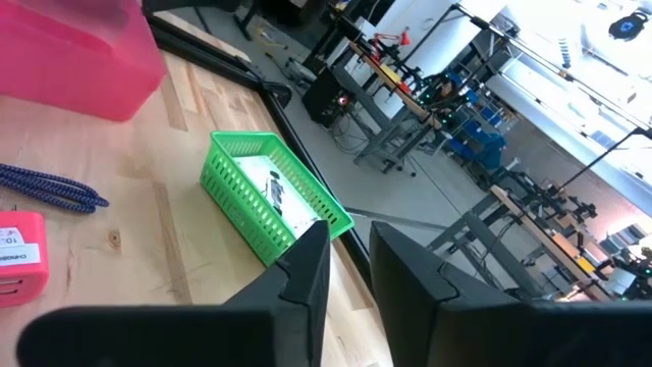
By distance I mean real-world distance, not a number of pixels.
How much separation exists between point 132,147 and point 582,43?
5094 mm

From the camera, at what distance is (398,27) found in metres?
3.741

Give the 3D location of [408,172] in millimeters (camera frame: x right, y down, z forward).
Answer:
(1051, -94, 4142)

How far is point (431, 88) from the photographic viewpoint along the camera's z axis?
136.80 inches

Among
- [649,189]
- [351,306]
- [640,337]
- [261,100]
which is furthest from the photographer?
[649,189]

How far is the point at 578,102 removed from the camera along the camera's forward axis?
13.269ft

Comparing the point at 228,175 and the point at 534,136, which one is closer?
the point at 228,175

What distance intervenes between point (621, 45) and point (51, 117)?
16.693 feet

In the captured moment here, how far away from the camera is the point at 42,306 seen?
186 mm

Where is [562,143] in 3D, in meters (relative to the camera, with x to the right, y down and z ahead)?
(2.985, -0.462, 4.094)

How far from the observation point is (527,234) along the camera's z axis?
2878 mm

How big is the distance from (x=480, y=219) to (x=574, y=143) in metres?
2.483

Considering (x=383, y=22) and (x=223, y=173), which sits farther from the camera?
(x=383, y=22)

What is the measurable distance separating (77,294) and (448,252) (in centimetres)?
304.1

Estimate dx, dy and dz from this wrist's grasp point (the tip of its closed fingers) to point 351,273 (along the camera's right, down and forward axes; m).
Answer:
(0.024, 0.097, 0.303)

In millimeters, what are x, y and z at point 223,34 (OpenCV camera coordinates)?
(-1001, -1459, 3296)

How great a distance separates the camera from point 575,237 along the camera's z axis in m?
2.883

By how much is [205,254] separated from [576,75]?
5084mm

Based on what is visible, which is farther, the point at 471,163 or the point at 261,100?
the point at 471,163

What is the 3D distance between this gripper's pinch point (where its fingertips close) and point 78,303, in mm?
192

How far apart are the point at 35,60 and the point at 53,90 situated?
1.13 inches

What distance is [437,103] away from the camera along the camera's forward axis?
3.397 meters

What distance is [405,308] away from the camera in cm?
7.5

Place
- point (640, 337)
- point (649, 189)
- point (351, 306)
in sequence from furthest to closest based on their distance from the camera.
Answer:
1. point (649, 189)
2. point (351, 306)
3. point (640, 337)

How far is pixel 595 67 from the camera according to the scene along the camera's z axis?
12.863 ft

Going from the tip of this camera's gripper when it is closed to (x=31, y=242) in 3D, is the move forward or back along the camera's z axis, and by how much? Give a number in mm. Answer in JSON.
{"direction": "forward", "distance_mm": 65}

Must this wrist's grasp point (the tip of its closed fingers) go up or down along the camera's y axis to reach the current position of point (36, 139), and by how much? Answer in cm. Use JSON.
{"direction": "up", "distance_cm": 5.1}
